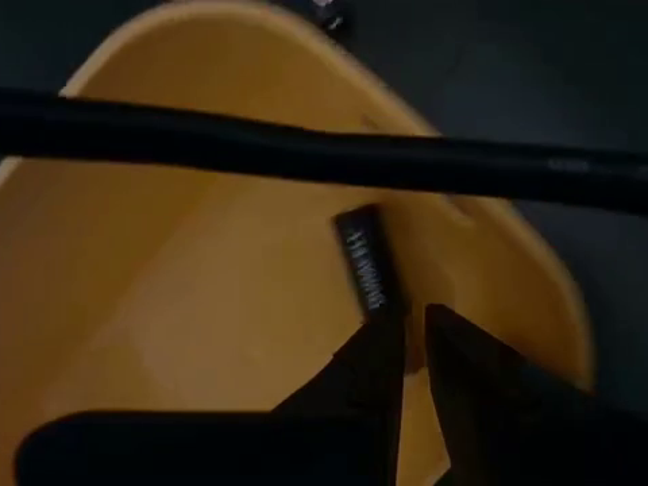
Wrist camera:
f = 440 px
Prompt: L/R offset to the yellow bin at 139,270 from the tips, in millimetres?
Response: I'd say 77 millimetres left.

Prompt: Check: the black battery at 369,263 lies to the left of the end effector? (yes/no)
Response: Yes

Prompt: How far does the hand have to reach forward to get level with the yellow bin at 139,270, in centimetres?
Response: Looks like 1.9 centimetres.

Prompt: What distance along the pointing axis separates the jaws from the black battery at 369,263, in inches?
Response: Roughly 0.4 inches.

